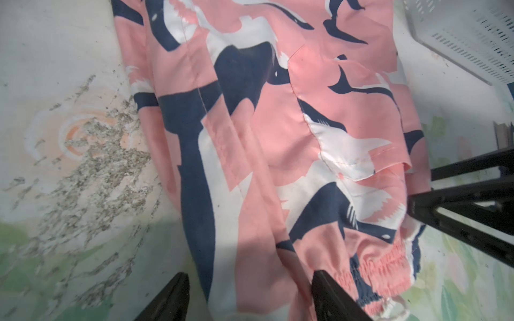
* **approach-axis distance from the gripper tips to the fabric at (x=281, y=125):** 8.1 cm.
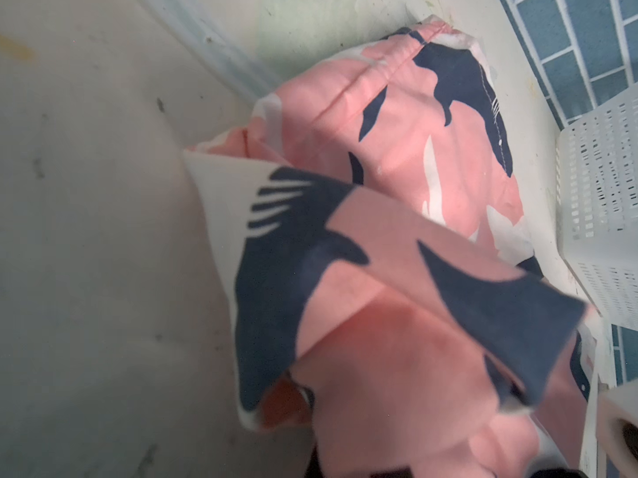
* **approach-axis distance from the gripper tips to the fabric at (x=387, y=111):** 6.7 cm.
